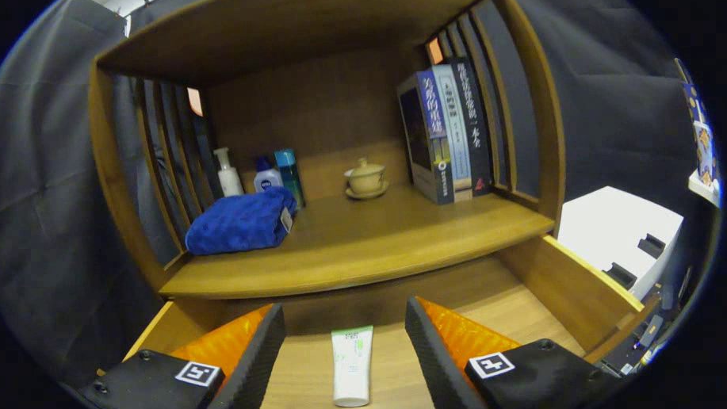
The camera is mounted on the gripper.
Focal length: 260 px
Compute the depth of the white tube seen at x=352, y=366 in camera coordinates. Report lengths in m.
roughly 0.265m

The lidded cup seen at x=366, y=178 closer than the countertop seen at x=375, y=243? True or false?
false

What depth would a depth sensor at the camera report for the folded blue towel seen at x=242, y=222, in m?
roughly 0.372m

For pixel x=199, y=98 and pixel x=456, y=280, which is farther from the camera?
pixel x=199, y=98

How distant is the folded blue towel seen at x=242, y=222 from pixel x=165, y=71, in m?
roughly 0.369m

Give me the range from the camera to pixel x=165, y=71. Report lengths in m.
roughly 0.313m

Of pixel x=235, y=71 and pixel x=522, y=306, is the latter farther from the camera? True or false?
false

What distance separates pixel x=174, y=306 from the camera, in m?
roughly 0.267m

